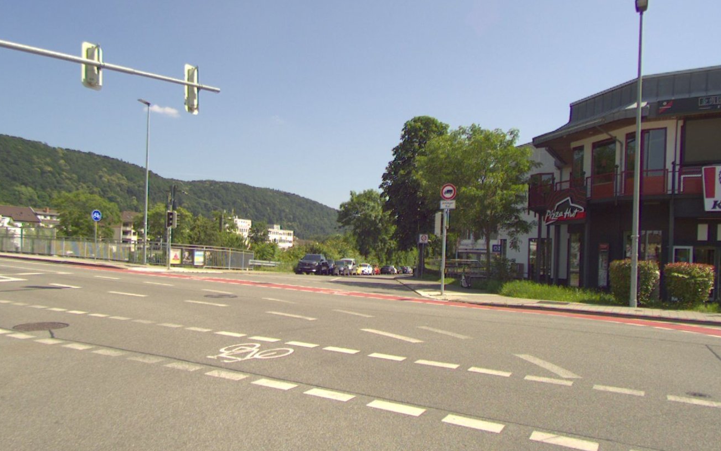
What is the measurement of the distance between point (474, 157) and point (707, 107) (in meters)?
8.82

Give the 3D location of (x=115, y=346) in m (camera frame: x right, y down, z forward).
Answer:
(-3.44, 1.63, 7.31)

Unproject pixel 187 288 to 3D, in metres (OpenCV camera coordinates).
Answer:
(-5.35, 1.87, 16.39)

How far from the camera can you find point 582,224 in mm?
27346

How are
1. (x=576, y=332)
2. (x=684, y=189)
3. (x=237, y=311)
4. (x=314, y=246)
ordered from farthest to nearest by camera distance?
1. (x=314, y=246)
2. (x=684, y=189)
3. (x=237, y=311)
4. (x=576, y=332)

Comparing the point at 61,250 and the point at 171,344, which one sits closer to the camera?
the point at 171,344

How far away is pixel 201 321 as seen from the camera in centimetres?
984

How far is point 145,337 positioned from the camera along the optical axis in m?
8.10

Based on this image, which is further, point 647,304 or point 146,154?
point 146,154

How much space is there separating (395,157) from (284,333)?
3623 cm

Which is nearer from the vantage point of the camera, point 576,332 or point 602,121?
point 576,332

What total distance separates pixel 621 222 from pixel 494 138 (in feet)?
20.6

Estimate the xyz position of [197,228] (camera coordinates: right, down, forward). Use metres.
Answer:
(-12.35, 0.19, 40.54)

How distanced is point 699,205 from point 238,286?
17.0 meters

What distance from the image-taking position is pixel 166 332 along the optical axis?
8.60m

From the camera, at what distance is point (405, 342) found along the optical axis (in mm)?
8615

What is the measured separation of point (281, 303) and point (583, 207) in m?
15.9

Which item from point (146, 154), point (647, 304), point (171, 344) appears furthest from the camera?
point (146, 154)

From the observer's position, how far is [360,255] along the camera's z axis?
72135mm

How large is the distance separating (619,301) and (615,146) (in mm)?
12784

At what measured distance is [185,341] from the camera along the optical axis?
7.89m

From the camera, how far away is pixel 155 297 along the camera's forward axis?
13.6m

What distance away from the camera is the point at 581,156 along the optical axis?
2887 cm
